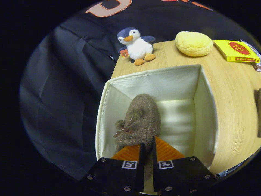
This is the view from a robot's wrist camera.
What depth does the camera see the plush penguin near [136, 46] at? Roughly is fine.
33 cm
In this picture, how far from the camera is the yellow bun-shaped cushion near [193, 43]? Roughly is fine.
20 cm
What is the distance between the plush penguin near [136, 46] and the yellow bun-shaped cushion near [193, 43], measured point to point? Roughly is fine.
24 cm
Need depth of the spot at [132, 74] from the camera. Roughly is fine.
16 cm
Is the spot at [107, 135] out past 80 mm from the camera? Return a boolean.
true
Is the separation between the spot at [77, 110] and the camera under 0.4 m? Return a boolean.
false
